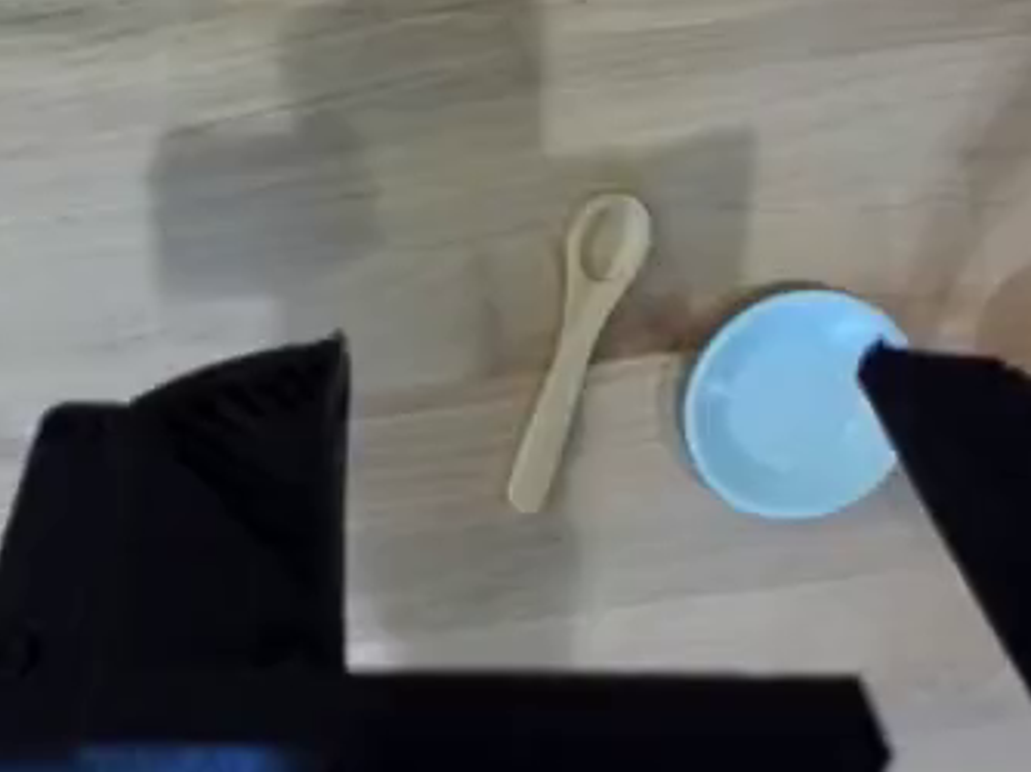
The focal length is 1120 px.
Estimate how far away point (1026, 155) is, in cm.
36.6
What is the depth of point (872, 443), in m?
0.377
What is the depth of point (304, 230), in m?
0.356
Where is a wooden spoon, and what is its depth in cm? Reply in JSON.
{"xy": [606, 242], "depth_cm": 36.1}
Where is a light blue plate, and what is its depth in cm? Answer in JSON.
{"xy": [785, 436], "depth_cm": 37.9}
